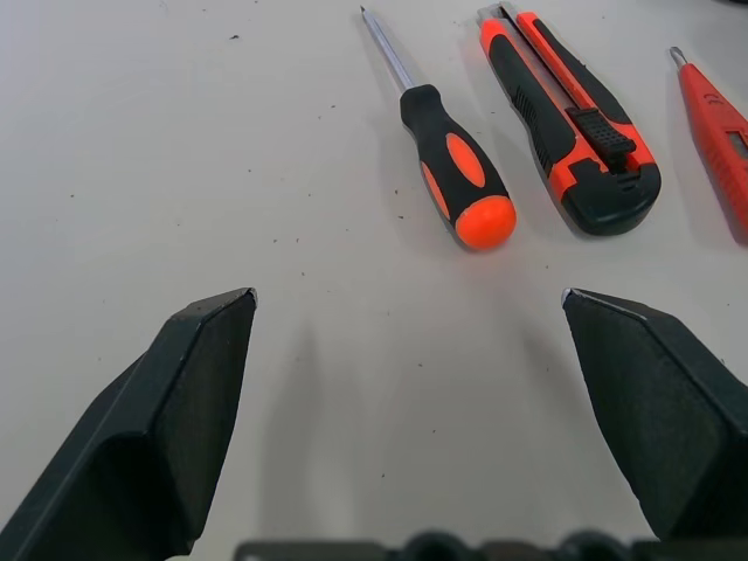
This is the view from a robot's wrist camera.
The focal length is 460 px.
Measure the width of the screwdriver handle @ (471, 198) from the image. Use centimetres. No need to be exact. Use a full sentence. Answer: For the screwdriver handle @ (471, 198), the width is 2 cm.
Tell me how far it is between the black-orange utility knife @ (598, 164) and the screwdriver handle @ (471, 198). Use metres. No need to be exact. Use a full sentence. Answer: The estimated distance from the screwdriver handle @ (471, 198) to the black-orange utility knife @ (598, 164) is 0.05 m.
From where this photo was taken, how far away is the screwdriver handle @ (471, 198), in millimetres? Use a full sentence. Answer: From the lens, the screwdriver handle @ (471, 198) is about 156 mm away.
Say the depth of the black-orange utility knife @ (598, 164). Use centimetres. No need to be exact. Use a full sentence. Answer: The black-orange utility knife @ (598, 164) lies at roughly 17 cm from the camera.
